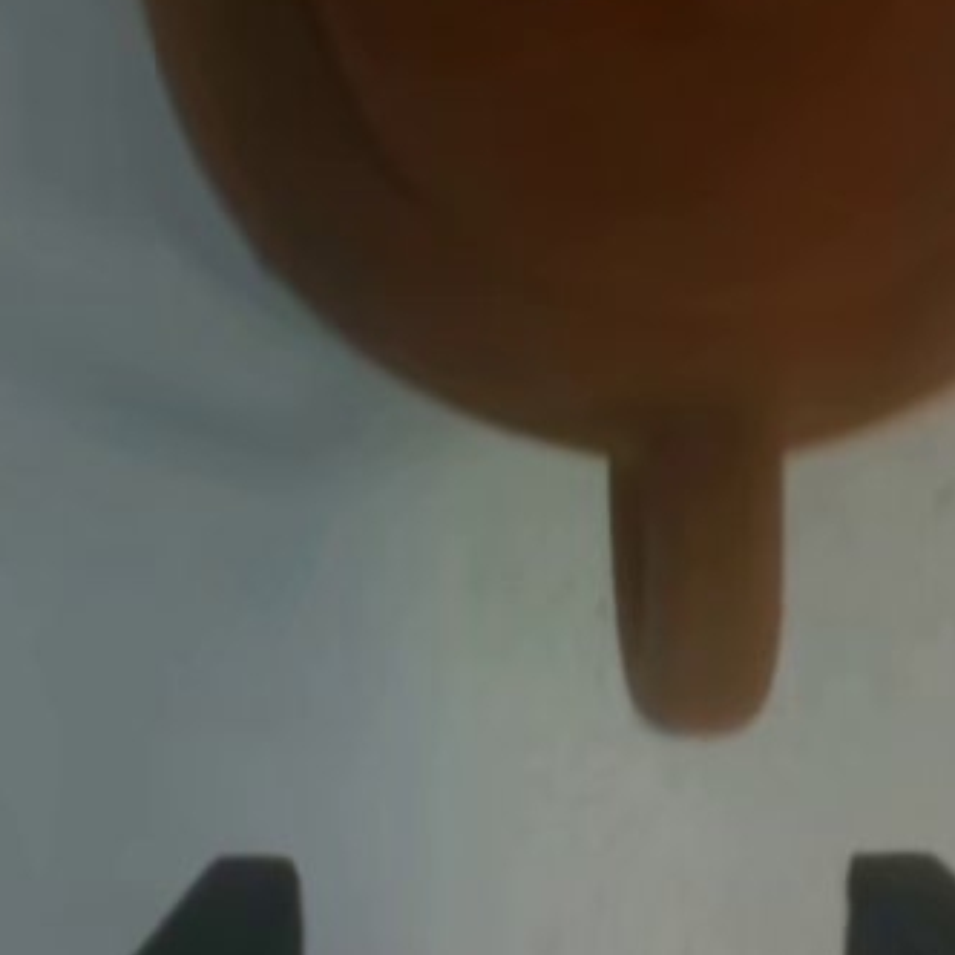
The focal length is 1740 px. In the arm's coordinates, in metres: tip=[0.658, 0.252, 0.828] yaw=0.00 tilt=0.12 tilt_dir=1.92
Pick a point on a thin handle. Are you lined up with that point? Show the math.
Thin handle: pixel (700, 493)
Where the gripper would land: (595, 544)
Offset right in the image ≈ 0.009 m
Offset up in the image ≈ 0.022 m
Image right, in the arm's axes = (cos(yaw), sin(yaw)) = (cos(0.00), sin(0.00)) = (1.000, 0.000)
Image up, in the arm's axes = (-sin(yaw), cos(yaw)) = (0.000, 1.000)
Move = offset right × image right + offset up × image up = 0.009 × (1.000, 0.000) + 0.022 × (0.000, 1.000) = (0.009, 0.022) m
Target = tip + move = (0.658, 0.252) + (0.009, 0.022) = (0.667, 0.274) m
Length of the move = √(0.009² + 0.022²) = 0.024 m
Lined up (within 0.02 m)? 0.024 ≥ 0.02, so no
